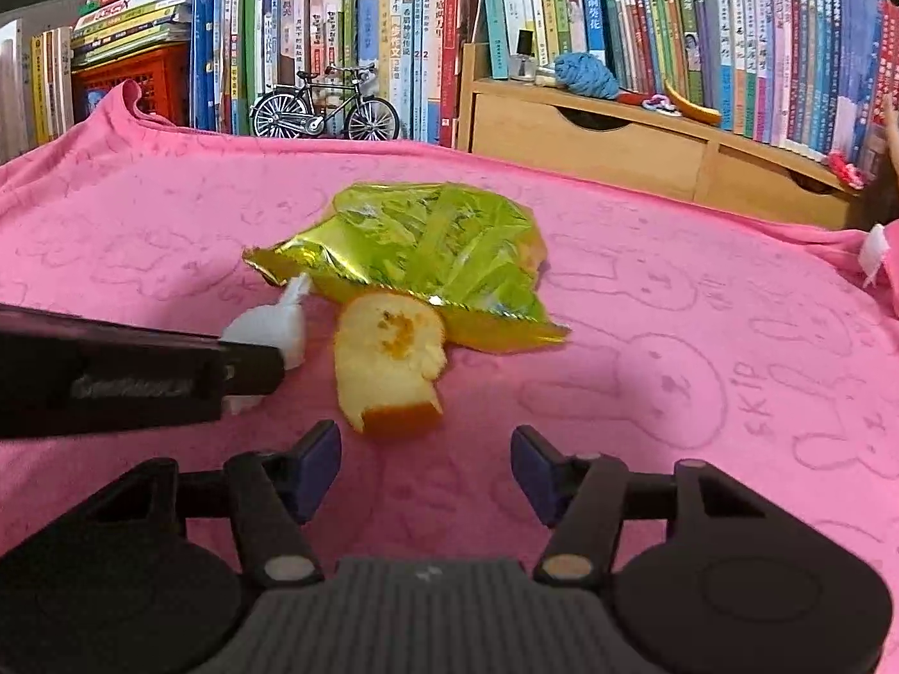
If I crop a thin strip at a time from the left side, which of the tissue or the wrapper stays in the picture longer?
The wrapper
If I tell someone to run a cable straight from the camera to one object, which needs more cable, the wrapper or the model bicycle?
The model bicycle
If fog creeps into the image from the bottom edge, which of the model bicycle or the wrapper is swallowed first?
The wrapper
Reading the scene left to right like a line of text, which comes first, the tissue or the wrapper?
The tissue
